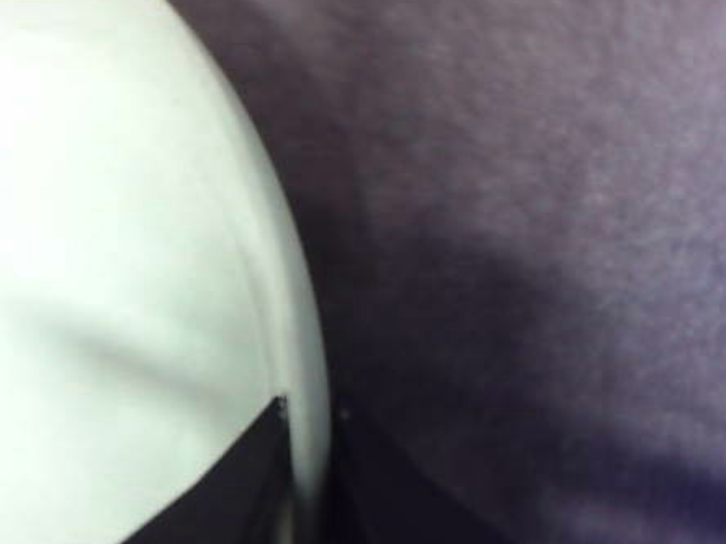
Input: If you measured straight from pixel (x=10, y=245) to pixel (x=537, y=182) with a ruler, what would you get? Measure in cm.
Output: The distance is about 13.0 cm.
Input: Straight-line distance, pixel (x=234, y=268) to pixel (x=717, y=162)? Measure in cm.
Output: Around 8.7 cm.
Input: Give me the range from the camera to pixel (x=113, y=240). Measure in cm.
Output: Roughly 16.4 cm from the viewpoint.
